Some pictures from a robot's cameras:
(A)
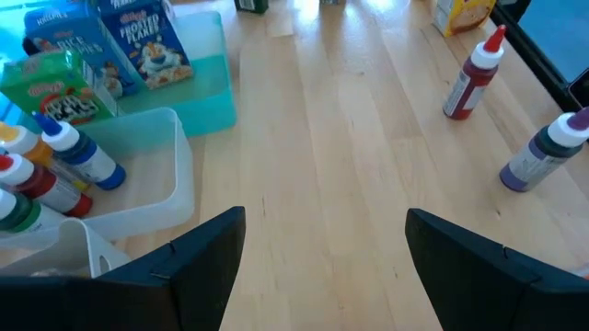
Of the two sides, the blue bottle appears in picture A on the left.
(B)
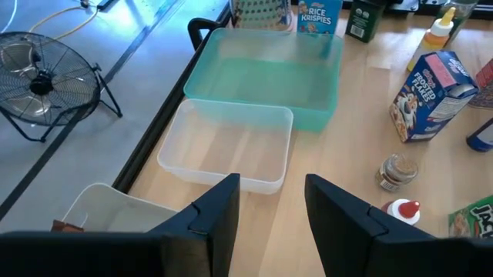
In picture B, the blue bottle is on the right.
